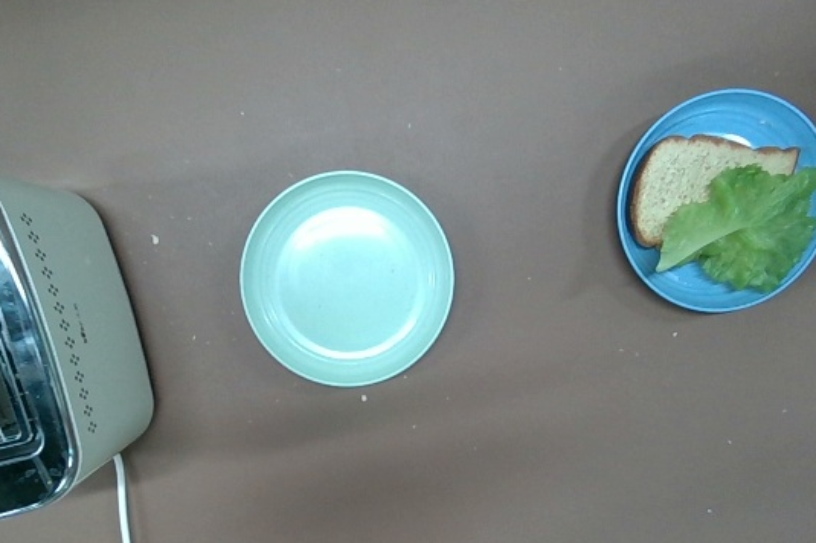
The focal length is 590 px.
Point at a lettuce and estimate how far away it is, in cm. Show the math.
Position in the image: (754, 228)
Edge pixels: (729, 282), (752, 165)
Size in pixels = √((752 − 729)² + (282 − 165)²) = 119 px
Physical size ≈ 10.5 cm
Depth = focal length × physical size ÷ size in pixels = 590 × 10.5 ÷ 119 = 52.1 cm
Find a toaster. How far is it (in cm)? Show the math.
Position in the image: (0, 267)
Edge pixels: (9, 180), (9, 514)
Size in pixels = 514 − 180 = 334 px
Physical size ≈ 24.1 cm
Depth = focal length × physical size ÷ size in pixels = 590 × 24.1 ÷ 334 = 42.6 cm
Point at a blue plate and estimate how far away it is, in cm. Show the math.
Position in the image: (754, 118)
Edge pixels: (726, 90), (726, 310)
Size in pixels = 310 − 90 = 220 px
Physical size ≈ 20.0 cm
Depth = focal length × physical size ÷ size in pixels = 590 × 20.0 ÷ 220 = 53.6 cm
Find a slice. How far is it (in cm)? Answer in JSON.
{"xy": [679, 168], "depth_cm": 53.6}
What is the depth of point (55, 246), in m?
0.450
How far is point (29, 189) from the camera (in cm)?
45.2
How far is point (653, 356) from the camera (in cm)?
58.4
